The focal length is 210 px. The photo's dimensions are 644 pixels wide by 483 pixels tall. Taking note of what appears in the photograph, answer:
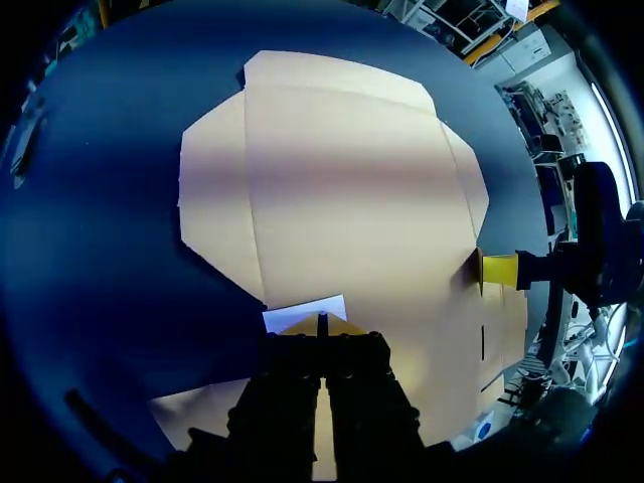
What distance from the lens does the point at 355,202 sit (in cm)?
12.4

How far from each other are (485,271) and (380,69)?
214mm

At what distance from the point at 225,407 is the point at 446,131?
291mm

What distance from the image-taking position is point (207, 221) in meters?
0.096

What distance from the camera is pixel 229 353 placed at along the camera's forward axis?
0.091 metres

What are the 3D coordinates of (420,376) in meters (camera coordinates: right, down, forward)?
(0.074, 0.109, 0.125)

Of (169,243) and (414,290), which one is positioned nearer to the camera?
(169,243)

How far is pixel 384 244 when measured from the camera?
0.127 meters

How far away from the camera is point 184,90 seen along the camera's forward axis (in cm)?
9.7

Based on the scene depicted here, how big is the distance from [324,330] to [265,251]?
0.048 metres

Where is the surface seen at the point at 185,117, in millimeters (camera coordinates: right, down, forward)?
(-87, -75, 97)

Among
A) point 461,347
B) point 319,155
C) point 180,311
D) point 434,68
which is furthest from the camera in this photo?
point 434,68

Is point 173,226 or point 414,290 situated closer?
point 173,226

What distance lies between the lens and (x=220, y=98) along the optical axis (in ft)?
0.348

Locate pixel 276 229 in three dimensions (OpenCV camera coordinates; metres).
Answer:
(-0.024, -0.003, 0.107)

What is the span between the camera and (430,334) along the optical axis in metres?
0.132

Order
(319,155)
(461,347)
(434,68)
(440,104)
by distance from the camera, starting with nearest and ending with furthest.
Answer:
1. (319,155)
2. (461,347)
3. (440,104)
4. (434,68)

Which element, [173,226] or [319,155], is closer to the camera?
[173,226]

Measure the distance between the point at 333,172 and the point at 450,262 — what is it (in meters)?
0.114

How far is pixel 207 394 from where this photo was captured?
81mm

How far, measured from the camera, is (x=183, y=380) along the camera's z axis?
7.8 centimetres

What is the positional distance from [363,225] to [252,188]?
67mm

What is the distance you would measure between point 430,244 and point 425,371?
101mm
